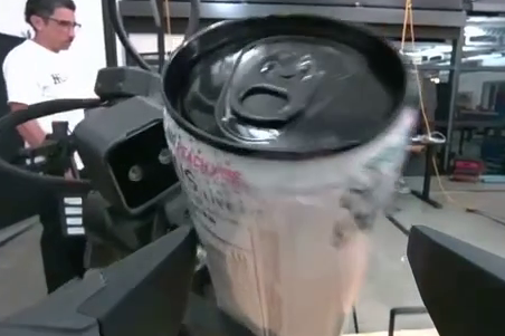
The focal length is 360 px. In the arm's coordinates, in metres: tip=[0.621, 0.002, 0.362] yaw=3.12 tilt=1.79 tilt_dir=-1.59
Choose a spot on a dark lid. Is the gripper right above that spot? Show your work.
Dark lid: at (284, 84)
Going straight down, the gripper lands at: (308, 311)
Error right in the image ≈ -0.010 m
Error up in the image ≈ -0.023 m (measured in the arm's xy plane; from this camera angle, the point appears above the landing spot)
Image right, in the arm's axes = (cos(yaw), sin(yaw)) = (cos(3.12), sin(3.12)) = (-1.000, 0.022)
Image up, in the arm's axes = (-sin(yaw), cos(yaw)) = (-0.022, -1.000)
Move = error right × image right + error up × image up = -0.010 × (-1.000, 0.022) + (-0.023) × (-0.022, -1.000) = (0.011, 0.023) m
New position = tip + move = (0.621, 0.002) + (0.011, 0.023) = (0.632, 0.025) m
Distance to move = √(0.011² + 0.023²) = 0.025 m
Lined up (within 0.02 m)? 0.025 ≥ 0.02, so no
